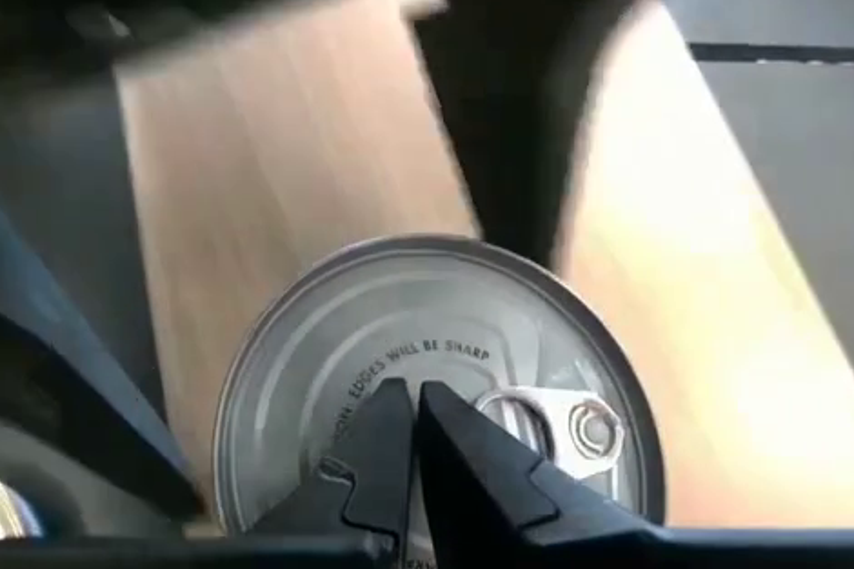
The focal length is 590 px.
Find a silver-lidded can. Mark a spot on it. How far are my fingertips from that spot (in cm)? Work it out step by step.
Where the fingertips would meet: at (426, 420), depth ≈ 10.9 cm
Silver-lidded can: at (426, 308), depth ≈ 11.4 cm
Forward = object depth − fingertip depth = 11.4 − 10.9 = 0.5 cm
Right of the fingertips ≈ 0.1 cm
Down from the fingertips ≈ -2.1 cm
Total distance = √(forward² + right² + down²) = √(0.5² + 0.1² + (-2.1)²) = 2.2 cm
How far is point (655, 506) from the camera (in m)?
0.111
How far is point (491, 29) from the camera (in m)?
0.111
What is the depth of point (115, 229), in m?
0.290
